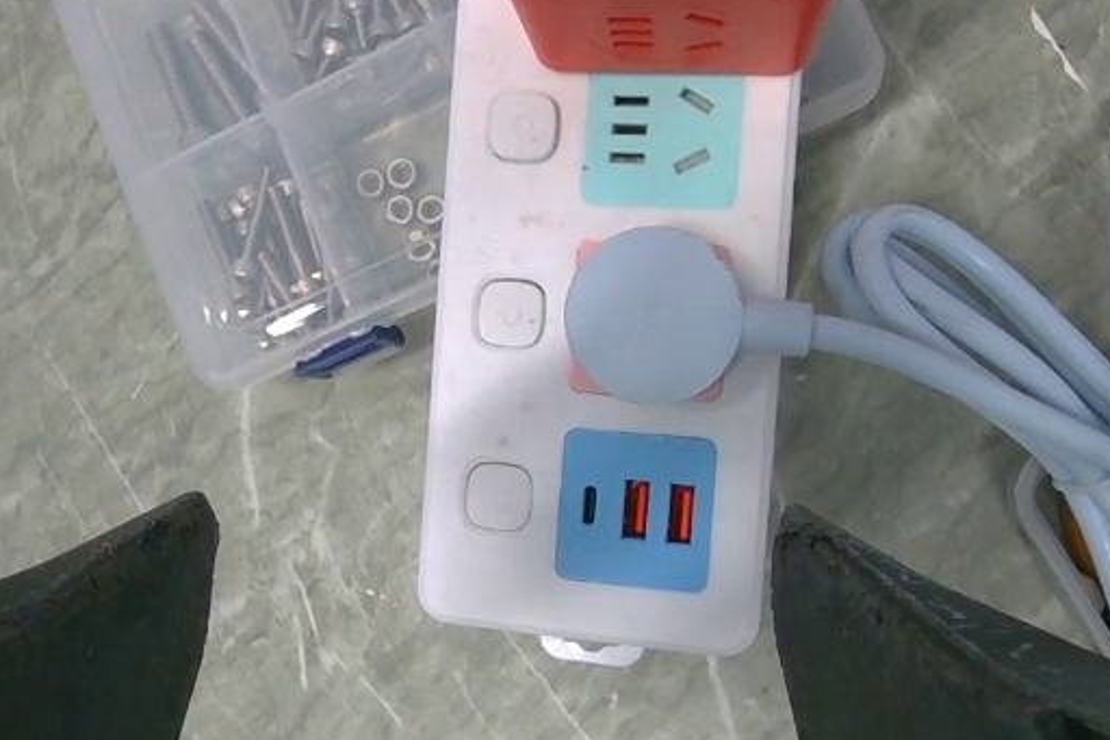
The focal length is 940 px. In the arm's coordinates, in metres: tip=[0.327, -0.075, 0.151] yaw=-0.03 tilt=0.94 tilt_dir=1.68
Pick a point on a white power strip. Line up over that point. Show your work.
White power strip: pixel (523, 478)
Going straight down, the gripper lands at: (558, 495)
Error right in the image ~ -0.008 m
Error up in the image ~ 0.004 m
Image right, in the arm's axes = (cos(yaw), sin(yaw)) = (cos(-0.03), sin(-0.03)) = (1.000, -0.030)
Image up, in the arm's axes = (-sin(yaw), cos(yaw)) = (0.030, 1.000)
Move = error right * image right + error up * image up = -0.008 * (1.000, -0.030) + 0.004 * (0.030, 1.000) = (-0.008, 0.004) m
Target = tip + move = (0.327, -0.075) + (-0.008, 0.004) = (0.319, -0.071) m
Length of the move = sqrt((-0.008)**2 + 0.004**2) = 0.009 m
Lined up before moving (within 0.02 m)? 0.009 < 0.02, so yes
